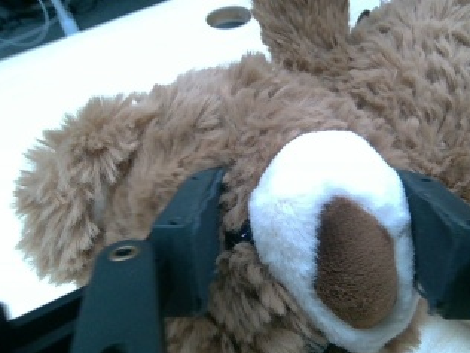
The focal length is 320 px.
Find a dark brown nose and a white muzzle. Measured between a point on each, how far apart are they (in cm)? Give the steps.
Dark brown nose: pixel (354, 261), depth ≈ 7.8 cm
White muzzle: pixel (295, 203), depth ≈ 9.2 cm
Gap in the image plane ≈ 1.9 cm
Depth gap = 9.2 − 7.8 = 1.4 cm
Total distance = √(gap in the image plane² + depth gap²) = √(1.9² + 1.4²) = 2.4 cm
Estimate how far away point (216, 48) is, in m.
0.31
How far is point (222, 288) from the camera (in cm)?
8.8
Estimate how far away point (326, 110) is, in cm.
12.2
